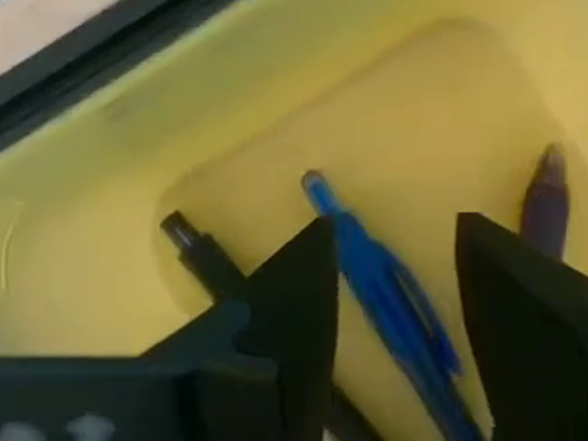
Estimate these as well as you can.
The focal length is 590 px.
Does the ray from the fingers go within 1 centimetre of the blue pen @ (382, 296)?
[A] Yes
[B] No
B
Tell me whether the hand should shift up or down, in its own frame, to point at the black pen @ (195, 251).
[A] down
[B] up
A
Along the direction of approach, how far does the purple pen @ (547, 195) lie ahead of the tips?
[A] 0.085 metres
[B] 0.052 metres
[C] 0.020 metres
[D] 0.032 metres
D
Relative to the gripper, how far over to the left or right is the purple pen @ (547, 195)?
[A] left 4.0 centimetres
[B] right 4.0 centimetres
B
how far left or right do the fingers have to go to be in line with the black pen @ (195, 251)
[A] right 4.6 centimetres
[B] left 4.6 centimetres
B
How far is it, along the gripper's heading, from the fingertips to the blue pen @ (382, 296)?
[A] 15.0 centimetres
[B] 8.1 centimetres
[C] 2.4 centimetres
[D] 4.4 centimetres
C
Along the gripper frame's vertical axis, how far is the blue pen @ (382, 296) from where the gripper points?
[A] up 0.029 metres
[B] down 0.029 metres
B
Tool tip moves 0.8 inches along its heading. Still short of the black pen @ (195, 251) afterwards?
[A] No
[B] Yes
B
